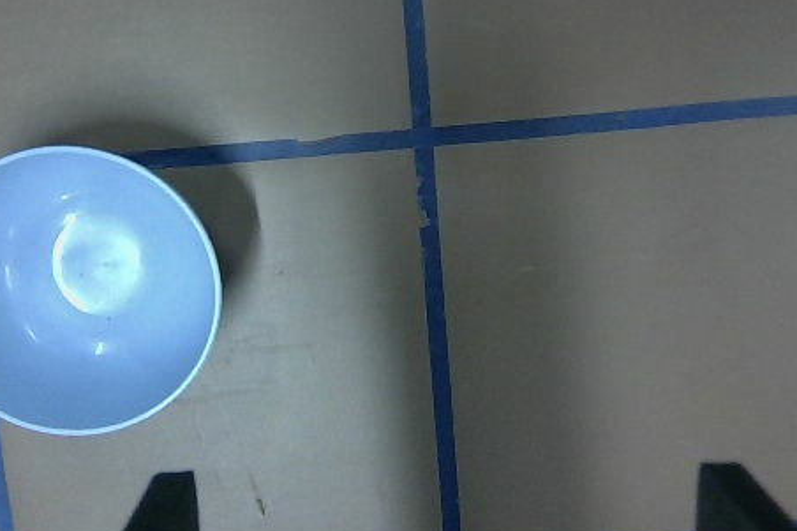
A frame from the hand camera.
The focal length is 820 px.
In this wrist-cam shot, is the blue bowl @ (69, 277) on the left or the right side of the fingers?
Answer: Left.
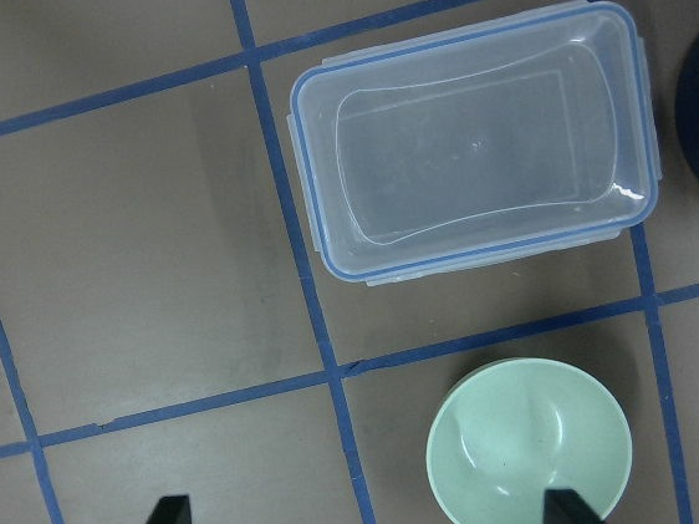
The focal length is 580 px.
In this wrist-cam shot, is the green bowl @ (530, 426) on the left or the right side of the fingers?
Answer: Right.
